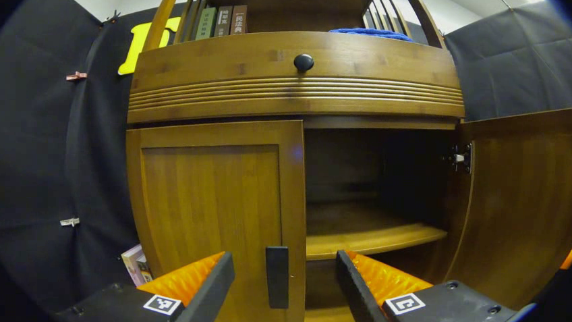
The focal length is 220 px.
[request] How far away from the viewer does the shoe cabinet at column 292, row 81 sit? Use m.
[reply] That's 0.281 m.
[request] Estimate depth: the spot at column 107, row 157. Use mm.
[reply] Its depth is about 658 mm.
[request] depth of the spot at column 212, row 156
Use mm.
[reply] Around 291 mm.
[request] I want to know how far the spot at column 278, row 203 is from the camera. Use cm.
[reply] Close to 29.6 cm.
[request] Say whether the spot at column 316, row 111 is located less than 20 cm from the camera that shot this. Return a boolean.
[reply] false
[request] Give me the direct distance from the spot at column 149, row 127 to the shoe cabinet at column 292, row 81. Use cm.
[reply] Close to 23.6 cm.
